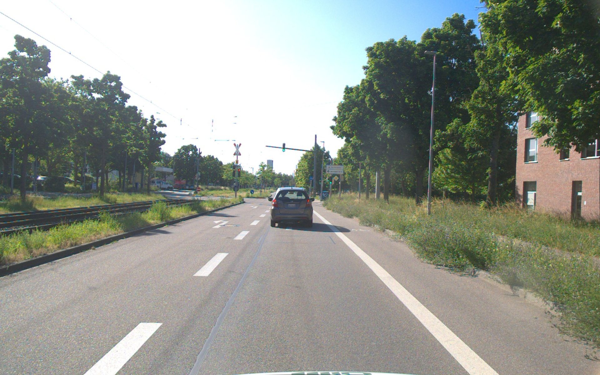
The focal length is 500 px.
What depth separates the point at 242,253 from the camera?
38.1ft

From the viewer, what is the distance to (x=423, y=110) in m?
31.0

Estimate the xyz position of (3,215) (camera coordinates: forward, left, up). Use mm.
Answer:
(22009, 13129, -1295)

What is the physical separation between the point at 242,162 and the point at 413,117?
23.7m

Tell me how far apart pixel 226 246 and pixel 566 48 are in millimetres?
8897

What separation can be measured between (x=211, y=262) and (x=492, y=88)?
16106 millimetres

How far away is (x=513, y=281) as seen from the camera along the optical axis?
7735 millimetres

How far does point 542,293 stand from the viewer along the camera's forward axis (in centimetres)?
660

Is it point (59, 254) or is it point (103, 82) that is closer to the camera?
point (59, 254)

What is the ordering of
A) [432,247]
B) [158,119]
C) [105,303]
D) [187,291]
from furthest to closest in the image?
[158,119], [432,247], [187,291], [105,303]

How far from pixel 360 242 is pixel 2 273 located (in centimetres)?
910

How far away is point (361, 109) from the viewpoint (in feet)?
118

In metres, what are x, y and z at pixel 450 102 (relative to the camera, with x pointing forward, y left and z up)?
(31.31, -9.03, 4.82)

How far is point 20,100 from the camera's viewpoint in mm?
28950

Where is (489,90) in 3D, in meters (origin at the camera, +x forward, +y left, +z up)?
(21.67, -7.92, 3.85)

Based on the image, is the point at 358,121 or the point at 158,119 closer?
the point at 358,121

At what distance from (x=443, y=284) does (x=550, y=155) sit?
3977 cm

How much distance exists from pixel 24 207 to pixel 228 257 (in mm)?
18890

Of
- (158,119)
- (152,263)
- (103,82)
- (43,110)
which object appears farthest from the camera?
(158,119)

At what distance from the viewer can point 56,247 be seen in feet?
35.1

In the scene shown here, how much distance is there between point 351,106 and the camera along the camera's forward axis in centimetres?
3667

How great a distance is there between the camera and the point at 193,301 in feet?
22.3

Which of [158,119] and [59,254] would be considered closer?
[59,254]
